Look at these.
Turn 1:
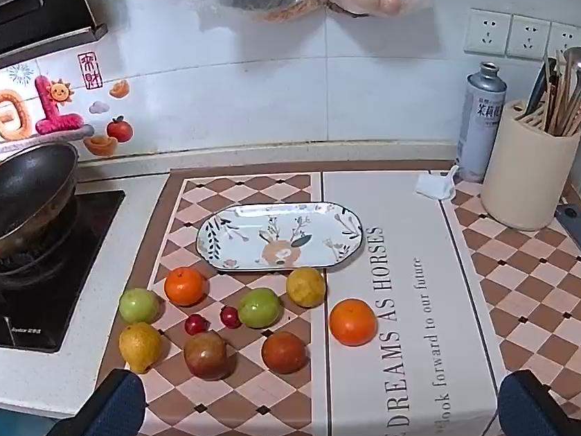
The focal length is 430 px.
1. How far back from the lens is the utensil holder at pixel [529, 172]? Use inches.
25.8
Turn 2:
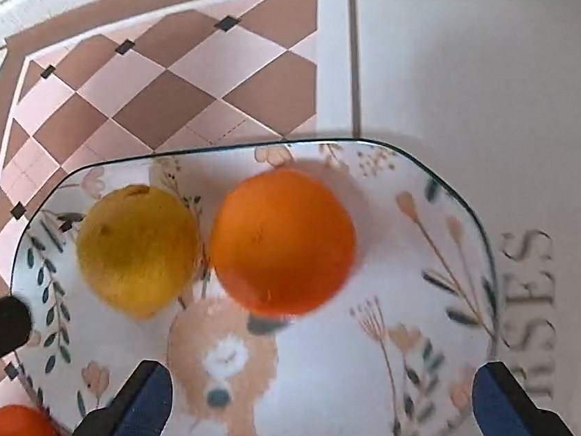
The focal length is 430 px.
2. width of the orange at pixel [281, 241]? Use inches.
2.4
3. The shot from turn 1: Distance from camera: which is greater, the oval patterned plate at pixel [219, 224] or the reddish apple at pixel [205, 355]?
oval patterned plate
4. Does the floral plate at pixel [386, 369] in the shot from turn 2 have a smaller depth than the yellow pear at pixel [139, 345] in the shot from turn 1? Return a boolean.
True
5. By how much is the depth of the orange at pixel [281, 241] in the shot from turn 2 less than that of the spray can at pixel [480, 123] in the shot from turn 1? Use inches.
23.0
